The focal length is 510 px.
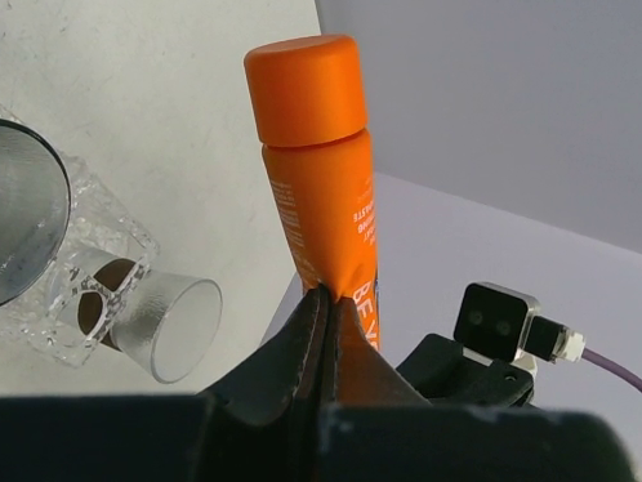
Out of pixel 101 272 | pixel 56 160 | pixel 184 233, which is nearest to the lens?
pixel 56 160

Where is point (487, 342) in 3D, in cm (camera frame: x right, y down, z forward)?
(10.2, 6.2, 30.4)

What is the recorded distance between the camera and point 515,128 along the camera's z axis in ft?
2.345

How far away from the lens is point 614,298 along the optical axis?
807 mm

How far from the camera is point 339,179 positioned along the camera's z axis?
0.126m

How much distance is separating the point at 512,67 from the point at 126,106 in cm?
46.4

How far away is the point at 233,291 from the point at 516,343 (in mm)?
458

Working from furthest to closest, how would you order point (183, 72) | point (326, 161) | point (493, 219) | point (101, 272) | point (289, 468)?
1. point (493, 219)
2. point (183, 72)
3. point (101, 272)
4. point (326, 161)
5. point (289, 468)

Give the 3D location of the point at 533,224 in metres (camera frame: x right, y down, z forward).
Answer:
(0.382, -0.029, 0.892)

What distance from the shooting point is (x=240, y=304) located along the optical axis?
0.724 m

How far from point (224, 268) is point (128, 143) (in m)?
0.252

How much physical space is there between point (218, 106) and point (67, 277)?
0.230m

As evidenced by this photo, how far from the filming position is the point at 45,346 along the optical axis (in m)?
0.411

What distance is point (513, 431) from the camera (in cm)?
3.2

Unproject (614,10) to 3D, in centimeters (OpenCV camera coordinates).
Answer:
(30.2, -23.7, 50.3)

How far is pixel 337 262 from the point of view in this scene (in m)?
0.136

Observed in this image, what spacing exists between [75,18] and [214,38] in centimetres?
15.8

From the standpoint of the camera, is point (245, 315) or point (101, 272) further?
point (245, 315)

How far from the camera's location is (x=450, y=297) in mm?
859

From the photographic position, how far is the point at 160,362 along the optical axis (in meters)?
0.368

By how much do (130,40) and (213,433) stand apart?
41.2cm

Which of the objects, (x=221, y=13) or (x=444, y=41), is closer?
(x=221, y=13)

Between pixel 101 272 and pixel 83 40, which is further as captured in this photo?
pixel 101 272
